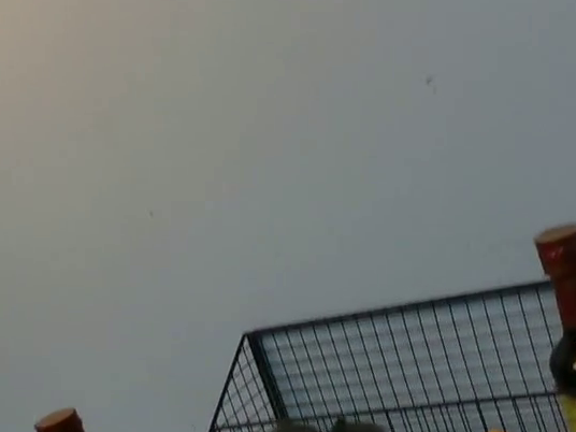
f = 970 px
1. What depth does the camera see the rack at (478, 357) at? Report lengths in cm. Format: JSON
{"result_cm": 66.7}
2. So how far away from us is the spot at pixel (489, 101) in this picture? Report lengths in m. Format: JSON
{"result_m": 0.606}
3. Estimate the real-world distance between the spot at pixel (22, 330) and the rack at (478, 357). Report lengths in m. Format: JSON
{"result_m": 0.389}
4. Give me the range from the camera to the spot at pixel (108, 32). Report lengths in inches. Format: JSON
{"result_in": 27.3}
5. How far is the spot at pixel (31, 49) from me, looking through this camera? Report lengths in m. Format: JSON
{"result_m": 0.725}
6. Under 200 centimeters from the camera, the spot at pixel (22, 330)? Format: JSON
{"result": true}
